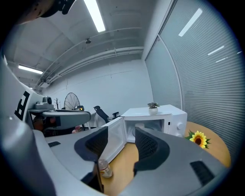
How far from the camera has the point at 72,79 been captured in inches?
87.89

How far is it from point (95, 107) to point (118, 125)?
5.127 feet

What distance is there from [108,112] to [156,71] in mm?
2061

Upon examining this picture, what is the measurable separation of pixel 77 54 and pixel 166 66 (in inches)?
126.31

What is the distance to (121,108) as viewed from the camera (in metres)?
2.066

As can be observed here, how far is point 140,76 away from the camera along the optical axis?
2.046 metres

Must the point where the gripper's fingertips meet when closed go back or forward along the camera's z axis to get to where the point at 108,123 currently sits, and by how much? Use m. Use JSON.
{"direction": "forward", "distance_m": 0.220}

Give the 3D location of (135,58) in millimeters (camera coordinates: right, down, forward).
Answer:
(554, -1665, 2116)

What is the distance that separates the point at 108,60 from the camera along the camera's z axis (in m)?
2.156

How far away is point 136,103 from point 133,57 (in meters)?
1.934

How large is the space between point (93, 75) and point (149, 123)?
2492mm

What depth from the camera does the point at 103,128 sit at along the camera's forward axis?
0.098 m

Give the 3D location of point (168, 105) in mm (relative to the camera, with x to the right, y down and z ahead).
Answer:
(430, 69, 444)

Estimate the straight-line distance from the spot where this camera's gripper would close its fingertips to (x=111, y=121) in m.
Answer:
0.262

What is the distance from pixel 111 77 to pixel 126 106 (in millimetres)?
1224

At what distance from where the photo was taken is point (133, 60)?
2114 millimetres

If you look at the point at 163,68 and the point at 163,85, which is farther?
the point at 163,85

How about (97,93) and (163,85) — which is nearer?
(163,85)

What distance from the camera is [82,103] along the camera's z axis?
2169mm

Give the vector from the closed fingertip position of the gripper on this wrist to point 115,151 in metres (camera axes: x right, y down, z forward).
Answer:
(-0.033, 0.306, 0.202)

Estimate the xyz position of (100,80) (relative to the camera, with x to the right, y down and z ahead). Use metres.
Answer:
(-0.822, -0.717, 2.147)

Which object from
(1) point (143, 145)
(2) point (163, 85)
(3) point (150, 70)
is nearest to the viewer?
(1) point (143, 145)

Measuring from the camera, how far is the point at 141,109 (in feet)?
1.660

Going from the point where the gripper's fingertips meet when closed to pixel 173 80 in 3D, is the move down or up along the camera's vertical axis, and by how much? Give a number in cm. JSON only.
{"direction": "up", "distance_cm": 39.9}

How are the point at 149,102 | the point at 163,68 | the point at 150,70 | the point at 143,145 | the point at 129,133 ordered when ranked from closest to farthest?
1. the point at 143,145
2. the point at 129,133
3. the point at 163,68
4. the point at 150,70
5. the point at 149,102

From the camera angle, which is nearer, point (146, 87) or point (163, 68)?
point (163, 68)

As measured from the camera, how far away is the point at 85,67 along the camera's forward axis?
7.215 feet
